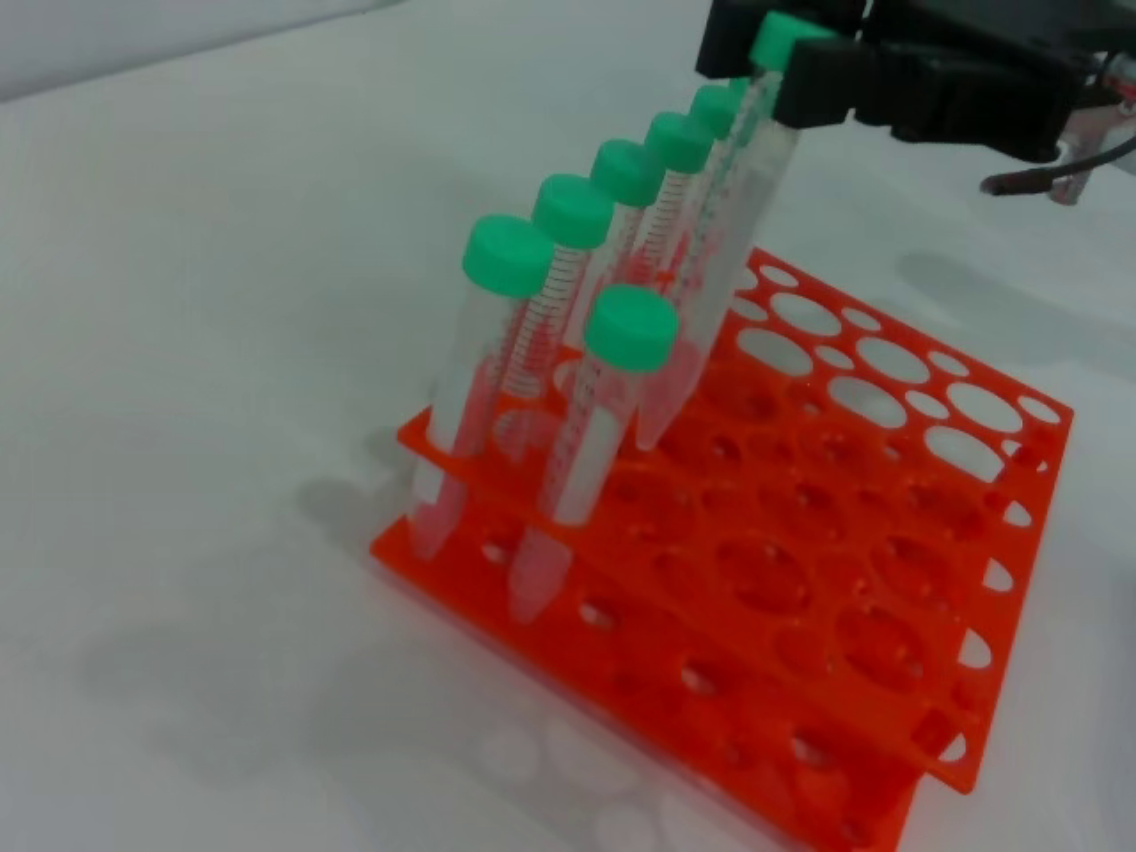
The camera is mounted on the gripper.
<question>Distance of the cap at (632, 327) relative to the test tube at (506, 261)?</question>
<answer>0.034m</answer>
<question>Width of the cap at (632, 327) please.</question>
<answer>0.020m</answer>
